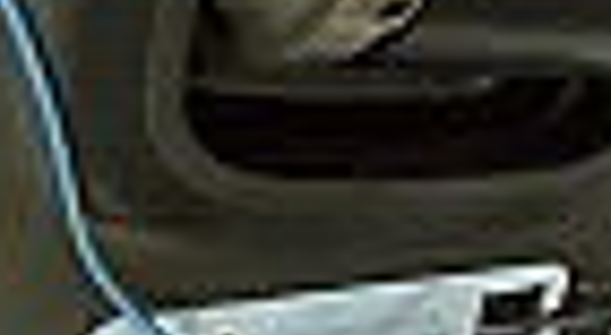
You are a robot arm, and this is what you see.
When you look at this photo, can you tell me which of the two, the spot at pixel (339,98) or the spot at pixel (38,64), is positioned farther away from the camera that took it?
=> spot at pixel (339,98)
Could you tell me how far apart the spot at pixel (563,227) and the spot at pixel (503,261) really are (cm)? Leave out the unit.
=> 3.4
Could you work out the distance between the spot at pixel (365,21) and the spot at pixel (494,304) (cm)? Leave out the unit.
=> 19.8
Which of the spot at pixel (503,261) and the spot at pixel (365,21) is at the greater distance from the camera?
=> spot at pixel (503,261)
